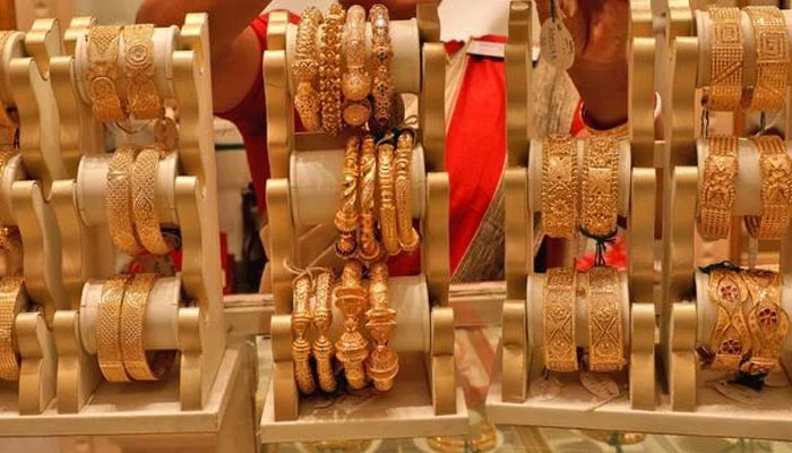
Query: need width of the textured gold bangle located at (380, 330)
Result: roughly 16 mm
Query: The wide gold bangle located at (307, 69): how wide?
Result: roughly 15 mm
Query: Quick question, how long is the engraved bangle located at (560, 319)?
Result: roughly 61 mm
